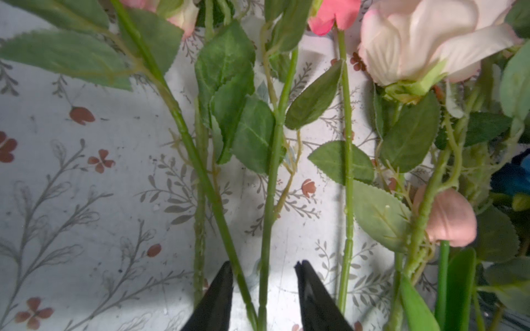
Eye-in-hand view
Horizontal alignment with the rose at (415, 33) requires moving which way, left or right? right
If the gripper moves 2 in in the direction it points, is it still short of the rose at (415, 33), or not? yes
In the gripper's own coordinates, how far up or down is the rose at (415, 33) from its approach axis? up by 4.1 in
